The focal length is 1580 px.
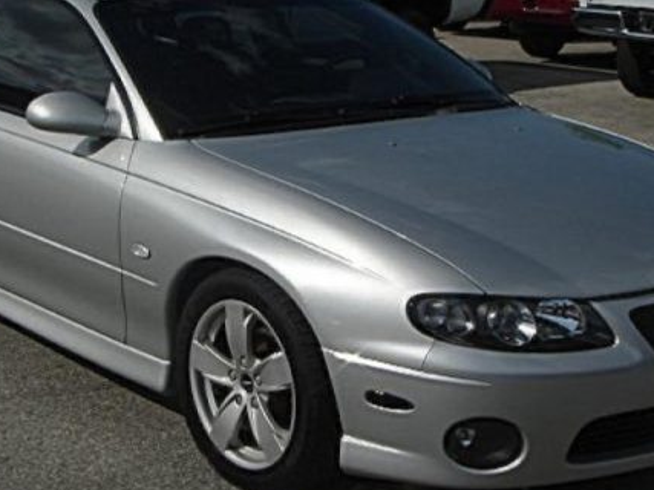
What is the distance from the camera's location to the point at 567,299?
14.2ft

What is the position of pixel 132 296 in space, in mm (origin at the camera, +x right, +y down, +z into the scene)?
(-628, 166, 5070)

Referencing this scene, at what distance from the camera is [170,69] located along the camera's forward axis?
18.0ft

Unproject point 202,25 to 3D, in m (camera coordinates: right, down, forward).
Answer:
(-0.45, -0.80, 5.72)

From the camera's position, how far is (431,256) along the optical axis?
14.5 feet

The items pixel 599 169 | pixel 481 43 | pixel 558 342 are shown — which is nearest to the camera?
pixel 558 342

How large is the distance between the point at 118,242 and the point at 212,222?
47cm

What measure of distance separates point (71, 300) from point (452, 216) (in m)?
1.48

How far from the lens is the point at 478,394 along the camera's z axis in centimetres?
422

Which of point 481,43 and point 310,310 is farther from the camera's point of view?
point 481,43

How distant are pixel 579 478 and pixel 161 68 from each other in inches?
82.3

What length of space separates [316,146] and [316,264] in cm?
82

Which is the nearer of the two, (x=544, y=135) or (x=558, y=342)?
(x=558, y=342)

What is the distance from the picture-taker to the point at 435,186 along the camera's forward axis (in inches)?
192

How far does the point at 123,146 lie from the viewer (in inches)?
206

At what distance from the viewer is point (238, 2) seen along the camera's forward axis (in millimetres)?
5916

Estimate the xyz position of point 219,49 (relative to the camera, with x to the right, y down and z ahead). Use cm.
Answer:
(-38, -70, 562)

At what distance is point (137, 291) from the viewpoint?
5.05 meters

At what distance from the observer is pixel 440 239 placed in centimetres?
449

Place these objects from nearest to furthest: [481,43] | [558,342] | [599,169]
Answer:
[558,342] → [599,169] → [481,43]

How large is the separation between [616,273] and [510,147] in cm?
101

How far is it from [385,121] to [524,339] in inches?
57.5

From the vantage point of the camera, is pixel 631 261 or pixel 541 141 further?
pixel 541 141
